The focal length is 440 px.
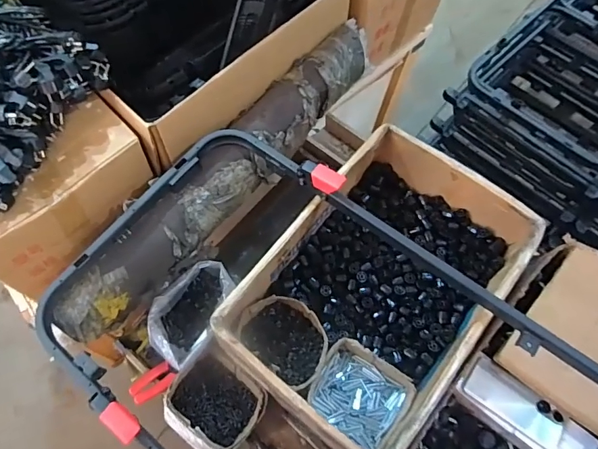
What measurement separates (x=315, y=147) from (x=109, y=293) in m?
0.584

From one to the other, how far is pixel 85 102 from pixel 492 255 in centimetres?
81.1

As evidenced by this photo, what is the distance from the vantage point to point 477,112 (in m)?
1.486

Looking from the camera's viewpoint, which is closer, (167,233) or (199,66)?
(167,233)

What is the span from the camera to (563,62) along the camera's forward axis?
5.703ft

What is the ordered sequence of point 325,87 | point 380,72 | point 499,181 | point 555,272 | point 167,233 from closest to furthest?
point 167,233, point 555,272, point 325,87, point 380,72, point 499,181

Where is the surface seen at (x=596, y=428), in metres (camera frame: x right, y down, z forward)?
(0.464, 0.322, 0.736)

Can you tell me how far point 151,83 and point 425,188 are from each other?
597 mm

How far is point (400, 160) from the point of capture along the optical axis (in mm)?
928

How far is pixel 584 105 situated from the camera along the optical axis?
1765mm

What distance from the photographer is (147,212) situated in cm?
75.2

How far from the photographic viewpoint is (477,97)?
1.462 m

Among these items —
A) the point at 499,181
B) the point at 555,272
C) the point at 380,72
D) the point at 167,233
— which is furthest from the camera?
the point at 499,181

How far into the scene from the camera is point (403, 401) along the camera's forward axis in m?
0.770

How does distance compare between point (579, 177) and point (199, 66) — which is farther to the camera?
point (579, 177)

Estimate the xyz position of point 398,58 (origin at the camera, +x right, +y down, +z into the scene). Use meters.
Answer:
(0.273, -0.464, 1.279)

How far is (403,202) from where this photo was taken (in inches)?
36.83

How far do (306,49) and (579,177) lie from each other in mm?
929

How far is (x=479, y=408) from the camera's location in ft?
2.485

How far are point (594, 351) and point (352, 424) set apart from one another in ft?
1.445

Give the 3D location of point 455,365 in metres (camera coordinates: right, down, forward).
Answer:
(0.240, 0.221, 0.709)

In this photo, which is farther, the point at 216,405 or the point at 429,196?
the point at 429,196

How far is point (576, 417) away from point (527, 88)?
58.16 inches
